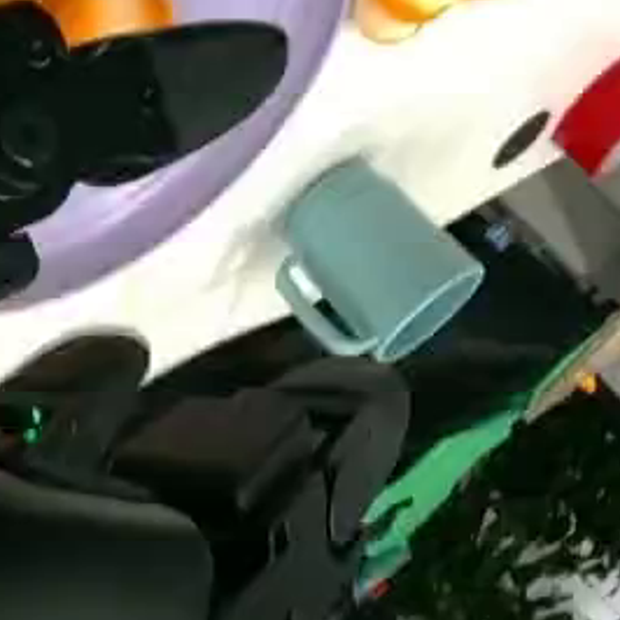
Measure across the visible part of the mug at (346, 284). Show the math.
True size ≈ 9.1 cm
Endpoints: (304, 327), (421, 210)
Size in pixels = √((421 − 304)² + (327 − 210)²) = 165 px
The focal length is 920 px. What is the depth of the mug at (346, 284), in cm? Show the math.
Depth = focal length × true size ÷ size in pixels = 920 × 9.1 ÷ 165 = 50.7 cm
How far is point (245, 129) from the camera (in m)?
0.37
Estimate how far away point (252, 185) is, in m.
0.46
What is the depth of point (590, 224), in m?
2.20
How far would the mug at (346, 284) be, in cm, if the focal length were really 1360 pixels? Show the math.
Depth = focal length × true size ÷ size in pixels = 1360 × 9.1 ÷ 165 = 75.0 cm
